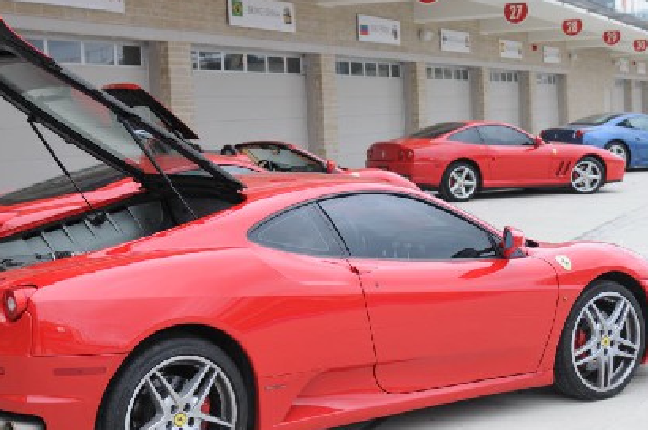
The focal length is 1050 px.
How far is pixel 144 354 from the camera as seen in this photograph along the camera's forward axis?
389 cm

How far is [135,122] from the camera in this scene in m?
4.33

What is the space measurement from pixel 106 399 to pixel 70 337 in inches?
11.1

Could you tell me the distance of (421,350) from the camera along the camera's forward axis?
4702 mm

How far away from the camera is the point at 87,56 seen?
1529cm

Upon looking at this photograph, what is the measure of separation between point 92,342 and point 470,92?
27166 millimetres

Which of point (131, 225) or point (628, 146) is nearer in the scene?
point (131, 225)

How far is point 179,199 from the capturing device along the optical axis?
4.95 m

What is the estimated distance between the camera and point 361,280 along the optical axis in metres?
4.54

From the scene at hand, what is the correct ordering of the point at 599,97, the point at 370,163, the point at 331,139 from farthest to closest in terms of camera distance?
1. the point at 599,97
2. the point at 331,139
3. the point at 370,163

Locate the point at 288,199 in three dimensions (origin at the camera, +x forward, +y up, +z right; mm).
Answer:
(4617, 66, -156)

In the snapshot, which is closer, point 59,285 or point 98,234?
point 59,285

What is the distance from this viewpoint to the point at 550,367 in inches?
207

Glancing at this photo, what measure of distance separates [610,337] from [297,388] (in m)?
1.92

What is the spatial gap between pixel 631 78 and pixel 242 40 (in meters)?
35.7

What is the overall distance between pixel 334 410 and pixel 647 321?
6.82 ft

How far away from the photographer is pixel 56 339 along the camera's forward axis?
3.72 m

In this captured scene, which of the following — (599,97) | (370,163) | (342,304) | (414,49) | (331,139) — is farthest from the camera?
(599,97)

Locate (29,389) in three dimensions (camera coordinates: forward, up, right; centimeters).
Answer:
(369, -62, -105)

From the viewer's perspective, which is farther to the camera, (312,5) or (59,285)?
(312,5)

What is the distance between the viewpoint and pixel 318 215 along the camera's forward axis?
4666mm

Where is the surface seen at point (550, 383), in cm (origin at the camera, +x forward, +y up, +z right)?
(528, -84, 112)

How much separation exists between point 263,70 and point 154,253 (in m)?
16.0
